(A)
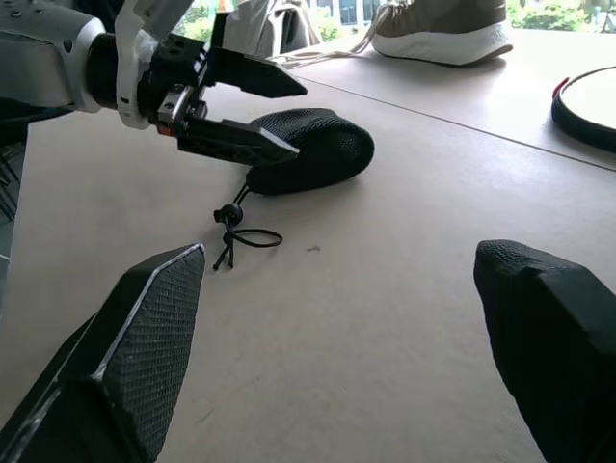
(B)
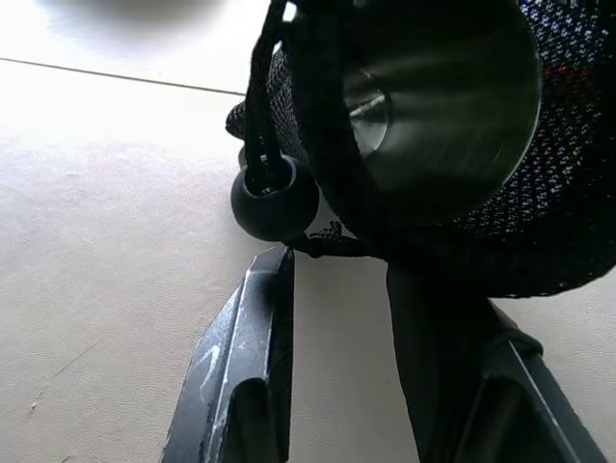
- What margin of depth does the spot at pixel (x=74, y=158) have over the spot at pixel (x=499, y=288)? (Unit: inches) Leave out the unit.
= 5.3
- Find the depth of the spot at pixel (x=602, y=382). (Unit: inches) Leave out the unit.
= 4.5
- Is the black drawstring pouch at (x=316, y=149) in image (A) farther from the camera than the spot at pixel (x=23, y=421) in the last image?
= Yes
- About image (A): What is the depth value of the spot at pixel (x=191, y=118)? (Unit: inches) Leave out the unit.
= 9.5
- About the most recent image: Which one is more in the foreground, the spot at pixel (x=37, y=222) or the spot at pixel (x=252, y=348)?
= spot at pixel (x=252, y=348)
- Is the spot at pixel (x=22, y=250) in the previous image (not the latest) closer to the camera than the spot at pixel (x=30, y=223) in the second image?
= No
